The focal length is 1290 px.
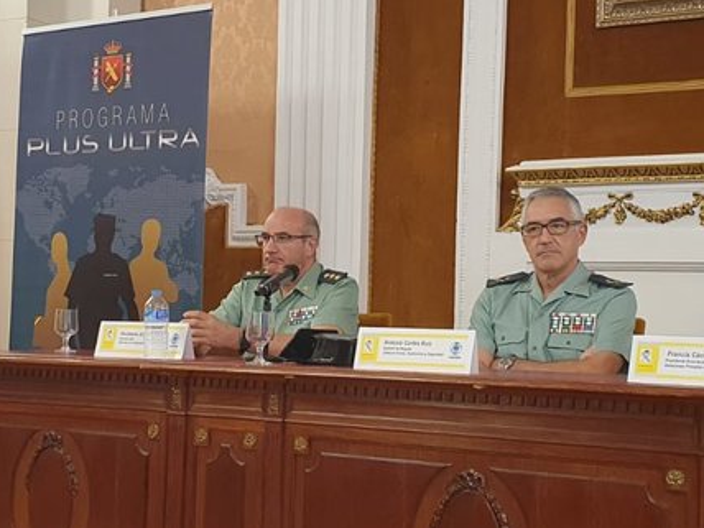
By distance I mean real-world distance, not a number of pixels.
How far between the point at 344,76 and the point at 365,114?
6.7 inches

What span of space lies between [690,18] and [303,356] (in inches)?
75.1

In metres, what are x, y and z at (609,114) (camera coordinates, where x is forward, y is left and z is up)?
(4.20, -0.83, 0.48)

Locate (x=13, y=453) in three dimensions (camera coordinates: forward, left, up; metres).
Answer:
(3.15, 0.83, -0.47)

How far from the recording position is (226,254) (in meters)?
4.85

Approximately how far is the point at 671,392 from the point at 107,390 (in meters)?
1.35

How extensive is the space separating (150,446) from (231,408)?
241mm

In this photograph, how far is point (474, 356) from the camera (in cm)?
258

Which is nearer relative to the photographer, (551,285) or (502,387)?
(502,387)

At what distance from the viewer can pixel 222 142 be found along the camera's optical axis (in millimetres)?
4933

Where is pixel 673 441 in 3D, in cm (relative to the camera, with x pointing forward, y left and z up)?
(232, -57, -32)

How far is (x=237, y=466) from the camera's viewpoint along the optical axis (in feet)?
9.15

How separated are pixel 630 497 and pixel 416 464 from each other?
43cm

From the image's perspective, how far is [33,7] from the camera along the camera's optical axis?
194 inches

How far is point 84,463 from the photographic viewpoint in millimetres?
3007

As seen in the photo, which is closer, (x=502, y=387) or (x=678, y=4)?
(x=502, y=387)

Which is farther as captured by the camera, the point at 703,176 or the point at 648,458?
the point at 703,176

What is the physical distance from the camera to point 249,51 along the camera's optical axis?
16.1ft

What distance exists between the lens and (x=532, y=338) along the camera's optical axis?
329cm

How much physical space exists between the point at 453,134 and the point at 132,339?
1.76 metres

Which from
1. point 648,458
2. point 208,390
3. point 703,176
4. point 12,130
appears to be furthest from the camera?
point 12,130

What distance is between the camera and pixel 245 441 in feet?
9.12

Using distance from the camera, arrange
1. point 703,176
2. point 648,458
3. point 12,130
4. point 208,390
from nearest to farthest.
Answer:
point 648,458, point 208,390, point 703,176, point 12,130
